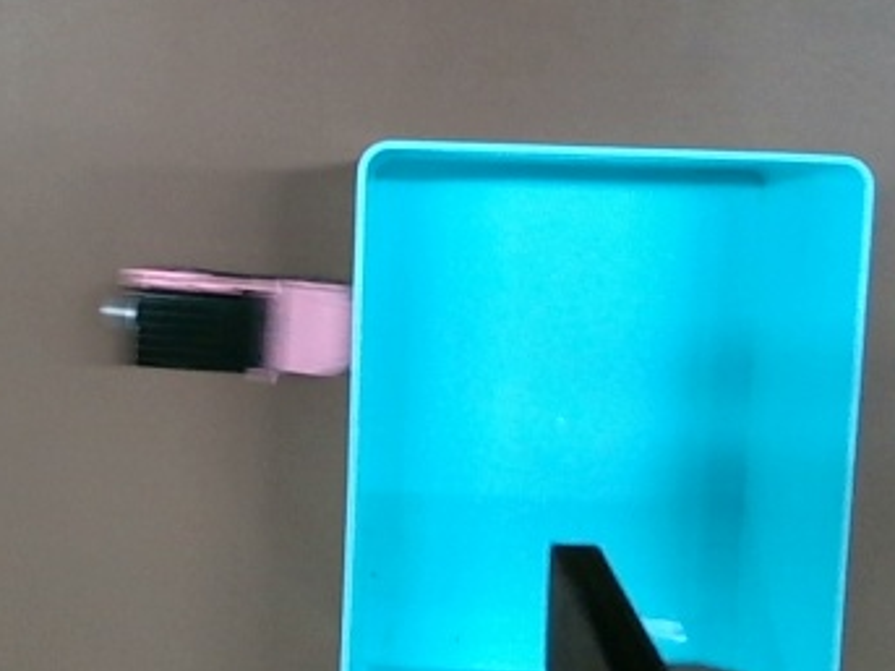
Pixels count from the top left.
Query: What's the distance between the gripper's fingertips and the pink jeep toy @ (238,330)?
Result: The distance from the fingertips to the pink jeep toy @ (238,330) is 37.6 cm.
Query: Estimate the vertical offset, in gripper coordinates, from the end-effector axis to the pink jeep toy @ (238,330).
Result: The gripper's vertical error to the pink jeep toy @ (238,330), expressed in its own frame, is 5.6 cm down.
